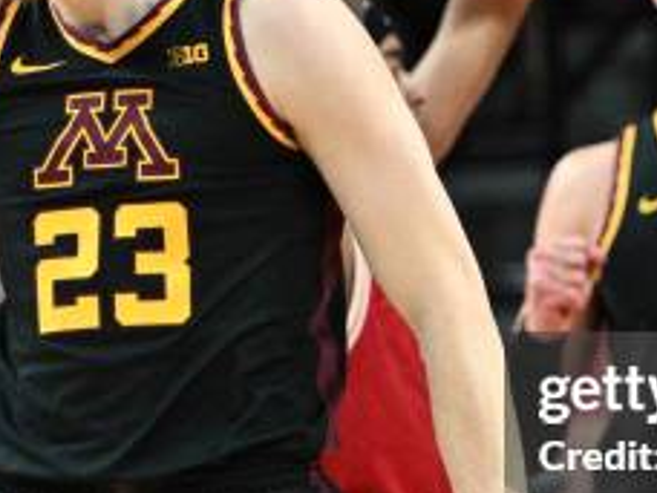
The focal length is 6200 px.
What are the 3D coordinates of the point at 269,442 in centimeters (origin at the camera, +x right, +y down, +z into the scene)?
(-8, 28, 878)

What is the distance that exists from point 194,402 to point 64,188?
369 millimetres

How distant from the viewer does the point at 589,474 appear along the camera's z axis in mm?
11694

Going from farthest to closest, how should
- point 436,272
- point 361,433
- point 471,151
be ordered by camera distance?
point 471,151
point 361,433
point 436,272

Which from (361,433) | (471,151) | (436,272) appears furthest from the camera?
(471,151)

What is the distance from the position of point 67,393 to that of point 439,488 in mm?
2528

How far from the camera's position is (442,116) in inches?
482

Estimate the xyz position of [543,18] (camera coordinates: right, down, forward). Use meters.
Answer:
(0.65, -0.69, 18.89)

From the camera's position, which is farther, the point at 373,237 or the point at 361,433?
the point at 361,433

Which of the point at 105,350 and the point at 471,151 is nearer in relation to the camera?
the point at 105,350

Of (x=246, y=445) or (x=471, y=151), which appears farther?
(x=471, y=151)

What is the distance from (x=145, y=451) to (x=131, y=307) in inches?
8.2

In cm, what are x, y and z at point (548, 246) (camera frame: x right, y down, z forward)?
(40, 0, 1137)

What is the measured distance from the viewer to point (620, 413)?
38.3 ft

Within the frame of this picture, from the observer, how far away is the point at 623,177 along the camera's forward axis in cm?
1198

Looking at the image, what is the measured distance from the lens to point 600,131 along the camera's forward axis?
19.6 metres

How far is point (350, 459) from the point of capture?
11129 mm

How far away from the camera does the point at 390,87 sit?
877cm

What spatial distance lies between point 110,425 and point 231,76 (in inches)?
20.6

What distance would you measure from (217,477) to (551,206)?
3.36 m

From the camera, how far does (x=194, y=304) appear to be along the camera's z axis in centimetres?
876

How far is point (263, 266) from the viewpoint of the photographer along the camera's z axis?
8.83 meters

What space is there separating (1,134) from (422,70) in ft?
11.6
